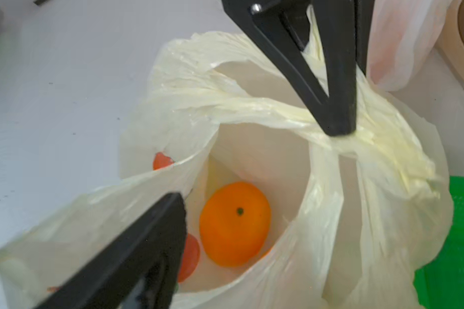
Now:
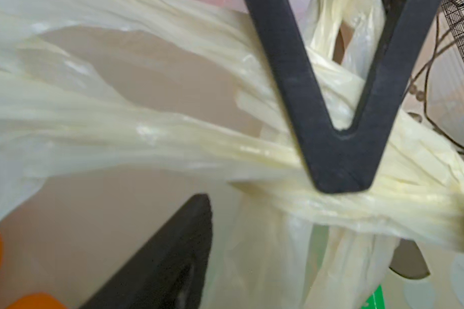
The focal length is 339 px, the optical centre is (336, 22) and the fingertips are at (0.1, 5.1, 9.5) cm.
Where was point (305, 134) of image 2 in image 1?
[307, 104]
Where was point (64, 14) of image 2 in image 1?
[221, 57]
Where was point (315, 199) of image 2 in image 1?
[325, 138]
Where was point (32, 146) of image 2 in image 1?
[215, 113]
